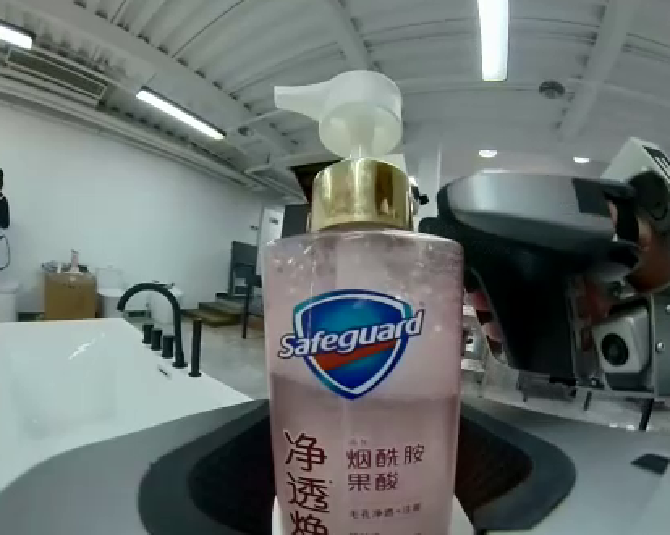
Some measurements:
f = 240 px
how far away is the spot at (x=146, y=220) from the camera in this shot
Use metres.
3.06 metres
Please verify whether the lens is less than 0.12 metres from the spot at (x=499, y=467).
Yep
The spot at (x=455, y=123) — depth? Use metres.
2.34 metres
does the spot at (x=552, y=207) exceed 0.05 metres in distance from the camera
Yep
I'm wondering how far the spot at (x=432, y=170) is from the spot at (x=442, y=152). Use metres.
0.31 metres
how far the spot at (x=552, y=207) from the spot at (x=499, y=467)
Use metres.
0.10 metres
